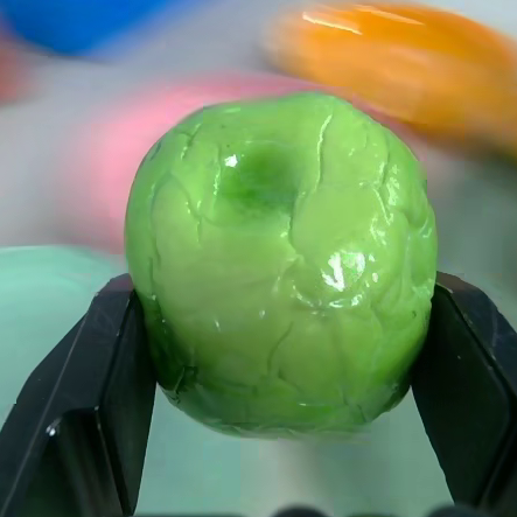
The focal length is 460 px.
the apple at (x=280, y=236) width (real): 5.0 centimeters.
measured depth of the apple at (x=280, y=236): 6.7 centimeters.
